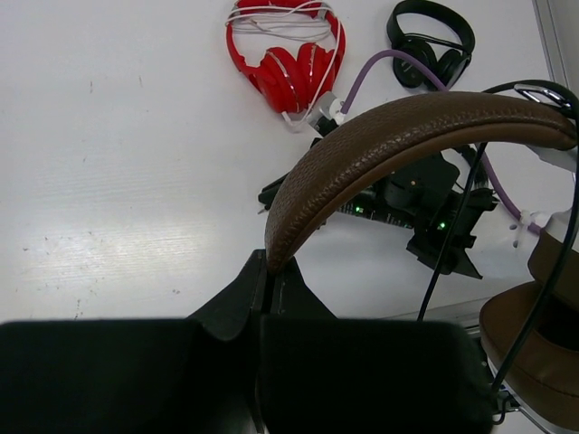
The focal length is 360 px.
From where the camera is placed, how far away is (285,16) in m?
0.556

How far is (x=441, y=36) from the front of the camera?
616 mm

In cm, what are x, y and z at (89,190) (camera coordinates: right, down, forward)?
(-26.1, -3.9, 46.0)

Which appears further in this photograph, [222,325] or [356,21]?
[356,21]

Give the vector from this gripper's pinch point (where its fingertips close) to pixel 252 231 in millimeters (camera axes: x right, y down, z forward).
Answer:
(-45, 0, 350)

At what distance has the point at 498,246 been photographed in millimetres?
587

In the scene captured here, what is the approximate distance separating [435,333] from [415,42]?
0.604m

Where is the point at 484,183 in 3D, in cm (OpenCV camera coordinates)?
(31.5, -6.0, 57.0)

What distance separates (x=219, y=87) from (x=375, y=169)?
0.471 meters

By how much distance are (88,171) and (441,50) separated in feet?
1.824

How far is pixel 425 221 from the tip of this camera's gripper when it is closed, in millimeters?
269

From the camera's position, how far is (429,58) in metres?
0.533

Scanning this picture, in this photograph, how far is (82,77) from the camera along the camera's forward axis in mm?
477

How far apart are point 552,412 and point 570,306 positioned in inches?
1.76

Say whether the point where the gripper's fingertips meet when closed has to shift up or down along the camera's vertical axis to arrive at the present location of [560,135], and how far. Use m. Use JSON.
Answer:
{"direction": "up", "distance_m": 0.042}

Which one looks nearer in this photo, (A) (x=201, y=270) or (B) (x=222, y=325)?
(B) (x=222, y=325)

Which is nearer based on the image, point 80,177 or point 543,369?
point 543,369

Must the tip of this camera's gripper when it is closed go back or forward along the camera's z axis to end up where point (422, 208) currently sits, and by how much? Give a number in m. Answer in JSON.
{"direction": "forward", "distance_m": 0.210}

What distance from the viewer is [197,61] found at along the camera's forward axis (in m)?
0.516

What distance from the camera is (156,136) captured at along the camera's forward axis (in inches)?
19.23

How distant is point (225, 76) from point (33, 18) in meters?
0.261

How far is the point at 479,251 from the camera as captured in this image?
57.7 cm

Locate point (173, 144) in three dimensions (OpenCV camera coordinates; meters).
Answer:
(-0.161, -0.106, 0.492)

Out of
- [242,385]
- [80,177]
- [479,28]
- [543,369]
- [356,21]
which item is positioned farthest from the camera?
[479,28]

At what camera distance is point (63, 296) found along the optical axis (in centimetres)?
43.7

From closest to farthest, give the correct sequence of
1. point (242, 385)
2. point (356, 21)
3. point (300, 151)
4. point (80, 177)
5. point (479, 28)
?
point (242, 385) → point (80, 177) → point (300, 151) → point (356, 21) → point (479, 28)

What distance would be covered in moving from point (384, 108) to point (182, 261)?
1.349 ft
